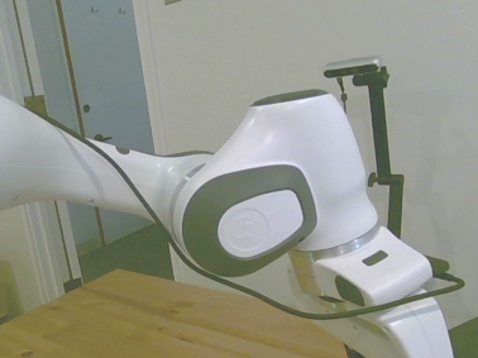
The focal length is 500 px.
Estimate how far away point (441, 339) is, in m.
0.39
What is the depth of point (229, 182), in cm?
37.8
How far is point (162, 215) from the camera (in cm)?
47.1
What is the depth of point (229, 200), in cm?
37.1
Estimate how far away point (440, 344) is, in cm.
38.8
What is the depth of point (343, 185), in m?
0.40
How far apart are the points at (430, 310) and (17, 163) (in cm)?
33.6
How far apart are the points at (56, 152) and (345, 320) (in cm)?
30.6
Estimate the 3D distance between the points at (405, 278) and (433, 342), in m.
0.05
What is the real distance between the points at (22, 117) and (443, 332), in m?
0.36
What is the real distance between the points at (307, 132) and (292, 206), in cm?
6.1
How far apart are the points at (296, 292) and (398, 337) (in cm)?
17.7
